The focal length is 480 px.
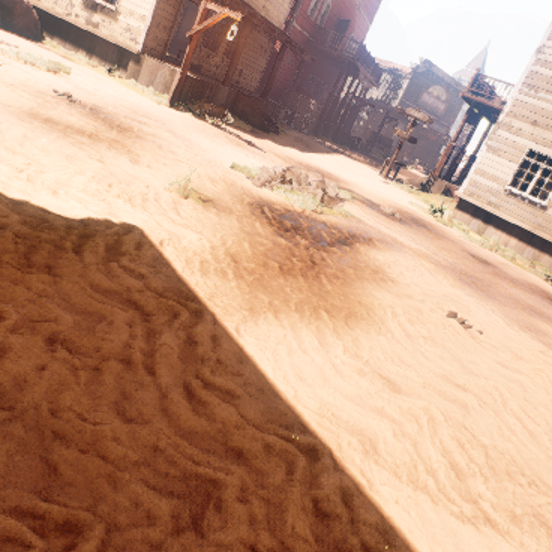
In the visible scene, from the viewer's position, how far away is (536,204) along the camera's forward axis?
1548cm

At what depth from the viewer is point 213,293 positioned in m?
4.17

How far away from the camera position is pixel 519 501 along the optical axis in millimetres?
3343

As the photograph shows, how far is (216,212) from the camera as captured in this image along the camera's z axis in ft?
20.5

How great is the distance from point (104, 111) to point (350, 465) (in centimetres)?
865

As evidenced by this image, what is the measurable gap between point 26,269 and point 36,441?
149cm

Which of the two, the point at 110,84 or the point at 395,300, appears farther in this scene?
the point at 110,84

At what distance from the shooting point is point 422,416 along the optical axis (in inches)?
148

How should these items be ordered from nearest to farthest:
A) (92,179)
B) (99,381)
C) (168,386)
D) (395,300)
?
(99,381) < (168,386) < (92,179) < (395,300)

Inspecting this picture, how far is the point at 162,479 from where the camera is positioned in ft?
7.69

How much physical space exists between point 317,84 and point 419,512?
3339cm

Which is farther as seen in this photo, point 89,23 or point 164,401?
point 89,23

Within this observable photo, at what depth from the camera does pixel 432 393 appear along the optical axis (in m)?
4.19

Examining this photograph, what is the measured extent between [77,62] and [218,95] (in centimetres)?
473

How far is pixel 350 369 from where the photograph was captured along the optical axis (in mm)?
3948

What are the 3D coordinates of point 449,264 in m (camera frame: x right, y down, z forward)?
(3.58, -0.27, 9.83)

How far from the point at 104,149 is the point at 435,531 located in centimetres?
610

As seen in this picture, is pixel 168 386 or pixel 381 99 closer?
pixel 168 386

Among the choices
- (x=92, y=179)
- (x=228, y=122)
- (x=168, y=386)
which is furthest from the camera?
(x=228, y=122)

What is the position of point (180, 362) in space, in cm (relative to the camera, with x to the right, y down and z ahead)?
(-61, 53, 316)

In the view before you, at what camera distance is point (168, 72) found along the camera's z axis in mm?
14648

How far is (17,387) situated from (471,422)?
3351 millimetres

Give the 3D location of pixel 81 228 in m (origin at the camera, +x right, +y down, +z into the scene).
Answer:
(-1.71, -0.44, 4.26)
